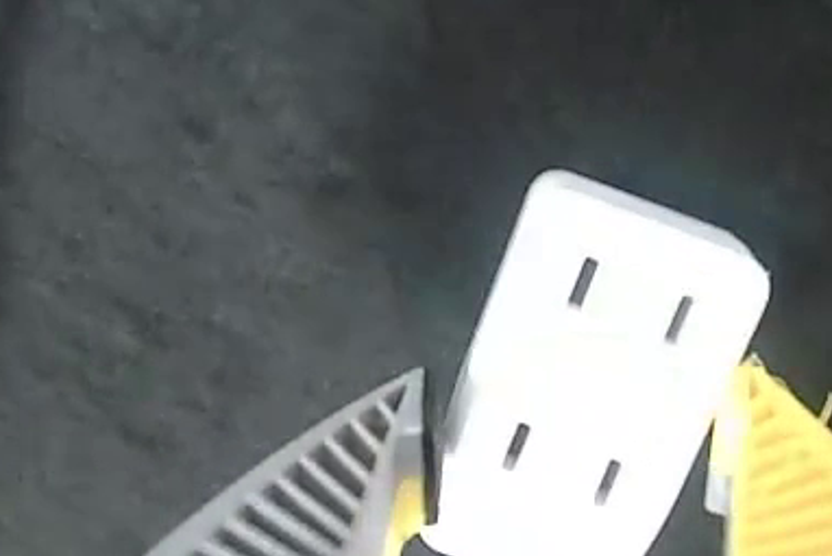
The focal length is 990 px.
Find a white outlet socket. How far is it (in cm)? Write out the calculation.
Position in the image: (600, 389)
Edges: (461, 364), (696, 452)
Size in the image = sqrt((696 - 461)^2 + (452 - 364)^2) = 251 px
Physical size: about 3.1 cm
Distance = focal length * physical size / size in the image = 990 * 3.1 / 251 = 12.2 cm
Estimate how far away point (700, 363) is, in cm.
12.0
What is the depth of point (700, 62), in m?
0.132
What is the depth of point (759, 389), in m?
0.120
